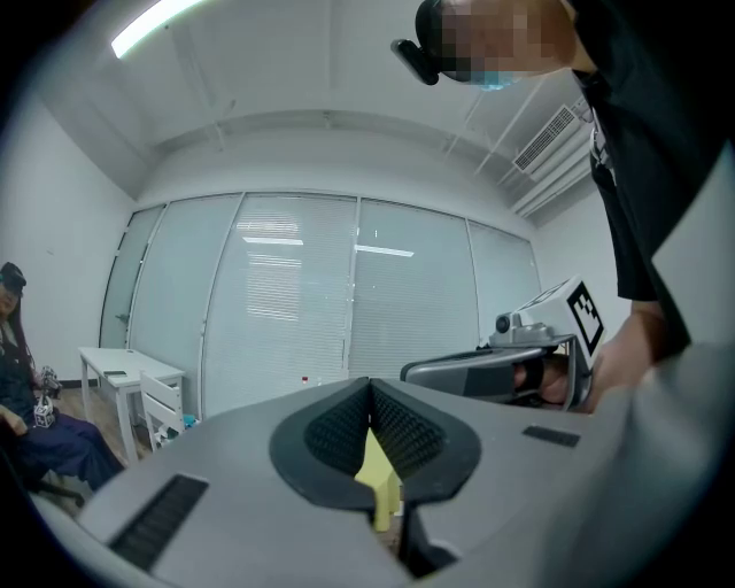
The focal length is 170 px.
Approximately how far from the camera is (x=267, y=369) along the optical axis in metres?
1.064

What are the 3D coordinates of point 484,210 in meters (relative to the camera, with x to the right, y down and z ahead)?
(1.354, -0.951, 1.669)

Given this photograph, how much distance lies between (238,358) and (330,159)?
2056mm

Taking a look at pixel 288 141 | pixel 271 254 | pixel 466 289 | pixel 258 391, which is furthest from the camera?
pixel 288 141

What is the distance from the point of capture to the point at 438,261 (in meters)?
1.413

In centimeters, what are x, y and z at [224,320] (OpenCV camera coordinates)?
(-108.0, 21.5, 108.9)

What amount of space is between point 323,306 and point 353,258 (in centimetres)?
42.5

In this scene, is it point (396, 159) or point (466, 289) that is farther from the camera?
point (396, 159)

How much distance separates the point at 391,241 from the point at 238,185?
1646mm

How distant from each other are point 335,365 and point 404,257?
0.979m

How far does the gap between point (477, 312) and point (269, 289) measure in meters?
1.699

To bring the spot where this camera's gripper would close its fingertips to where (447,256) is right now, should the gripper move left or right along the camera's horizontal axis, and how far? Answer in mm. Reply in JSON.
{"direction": "right", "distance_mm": 704}

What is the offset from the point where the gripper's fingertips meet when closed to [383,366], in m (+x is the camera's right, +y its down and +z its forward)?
(0.104, 0.468, 1.045)

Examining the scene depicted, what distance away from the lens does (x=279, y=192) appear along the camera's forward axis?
138.3 cm

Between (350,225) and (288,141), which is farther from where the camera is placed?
(288,141)

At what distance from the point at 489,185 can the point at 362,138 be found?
177.9 centimetres

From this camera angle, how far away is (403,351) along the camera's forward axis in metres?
1.197

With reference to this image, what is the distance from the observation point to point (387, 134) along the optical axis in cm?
179.3

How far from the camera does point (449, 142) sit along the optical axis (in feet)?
5.729

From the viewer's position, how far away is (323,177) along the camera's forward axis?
4.867ft

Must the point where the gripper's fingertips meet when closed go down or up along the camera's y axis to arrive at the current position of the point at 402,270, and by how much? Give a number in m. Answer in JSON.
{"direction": "up", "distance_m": 0.231}

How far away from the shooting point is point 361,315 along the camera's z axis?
122.6 cm

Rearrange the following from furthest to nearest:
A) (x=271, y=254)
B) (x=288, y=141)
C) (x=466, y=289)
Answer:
(x=288, y=141) > (x=466, y=289) > (x=271, y=254)

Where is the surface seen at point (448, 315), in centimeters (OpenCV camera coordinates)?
(65.3, 18.1, 130.7)

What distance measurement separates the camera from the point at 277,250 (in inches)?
49.88

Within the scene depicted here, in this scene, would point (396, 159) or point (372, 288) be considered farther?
point (396, 159)

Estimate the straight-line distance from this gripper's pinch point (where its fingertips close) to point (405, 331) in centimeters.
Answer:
118.3
